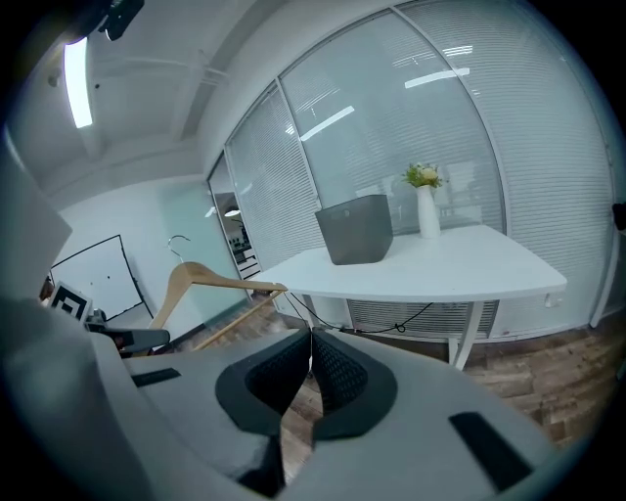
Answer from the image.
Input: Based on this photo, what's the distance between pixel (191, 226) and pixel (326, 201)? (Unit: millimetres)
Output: approx 2228 mm
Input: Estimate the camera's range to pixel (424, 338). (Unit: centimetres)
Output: Pixel (424, 338) sits about 83.8 cm away.
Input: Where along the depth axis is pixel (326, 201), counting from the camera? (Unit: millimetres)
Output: It's about 1016 mm away.
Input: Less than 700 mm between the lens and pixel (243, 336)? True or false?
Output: False
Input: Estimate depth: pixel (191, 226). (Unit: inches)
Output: Roughly 76.9 in.
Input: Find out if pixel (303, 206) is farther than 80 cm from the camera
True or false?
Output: True
